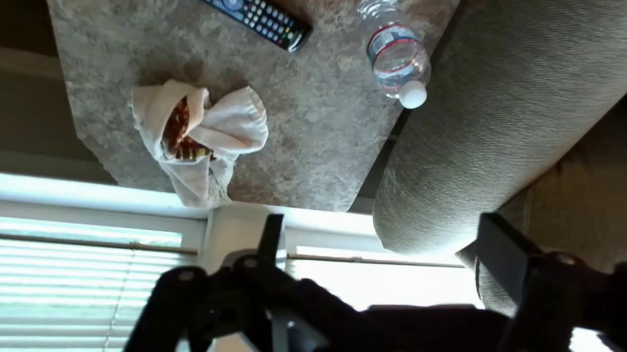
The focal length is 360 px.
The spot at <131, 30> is 0.0 cm above the table.
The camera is 50.5 cm above the table.
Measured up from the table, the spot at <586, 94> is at 16.3 cm.
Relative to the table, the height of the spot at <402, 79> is 17.7 cm.
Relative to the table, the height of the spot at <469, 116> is 13.5 cm.
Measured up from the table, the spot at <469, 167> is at 16.7 cm.
